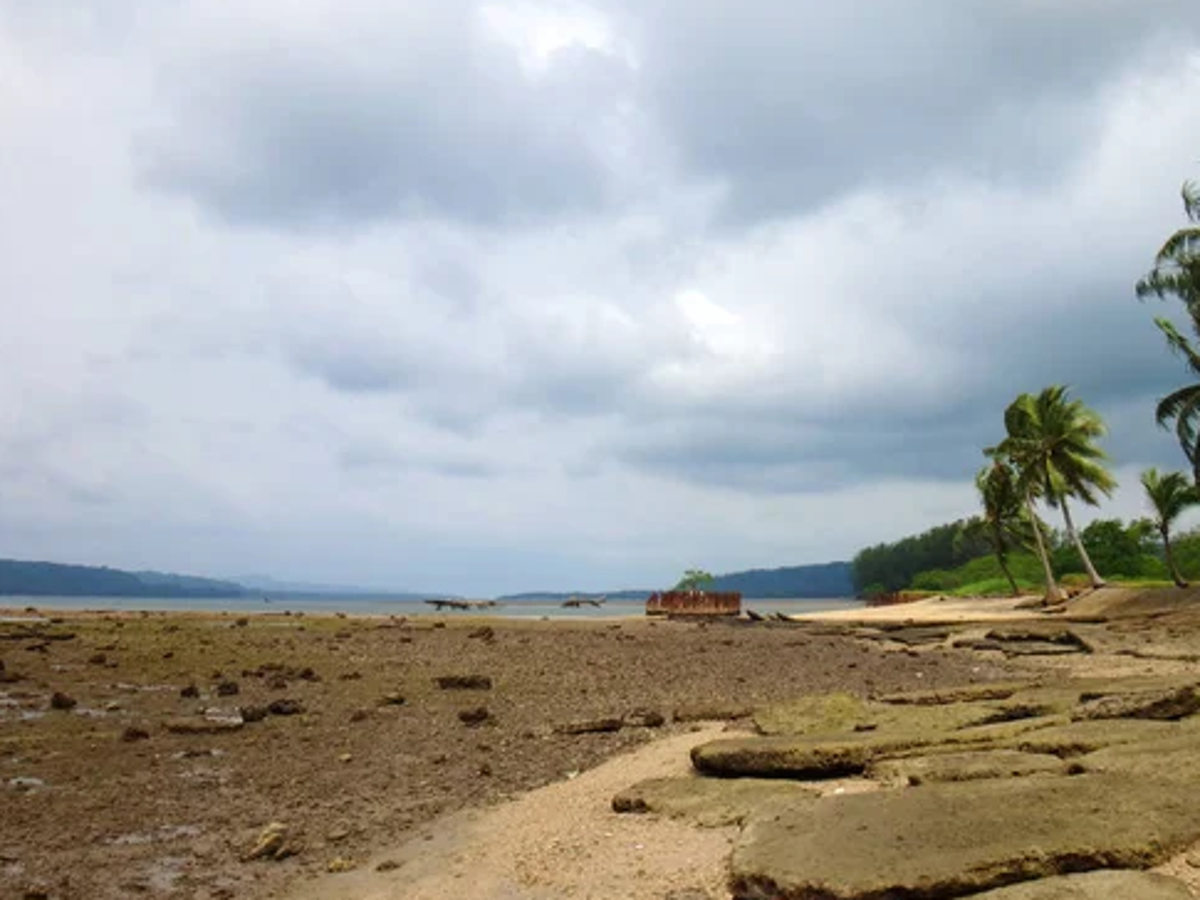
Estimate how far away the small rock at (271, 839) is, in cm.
661.7
